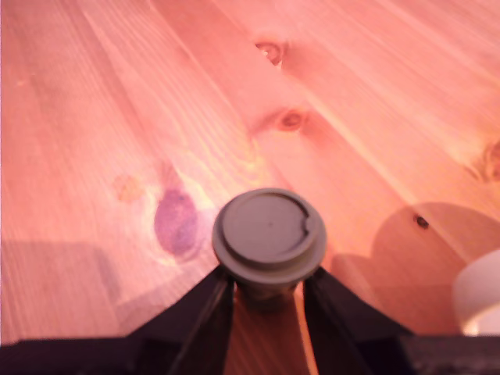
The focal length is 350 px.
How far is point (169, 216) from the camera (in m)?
0.16
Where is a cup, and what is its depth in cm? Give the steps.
Location: (269, 234)
Opposite edges: (228, 271), (317, 213)
Span in the image = √((317 − 228)² + (271 − 213)²) = 106 px
Real span ≈ 3.2 cm
Depth = focal length × real span / span in the image = 350 × 3.2 / 106 = 10.6 cm
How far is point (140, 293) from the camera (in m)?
0.13
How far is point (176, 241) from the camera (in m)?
0.15
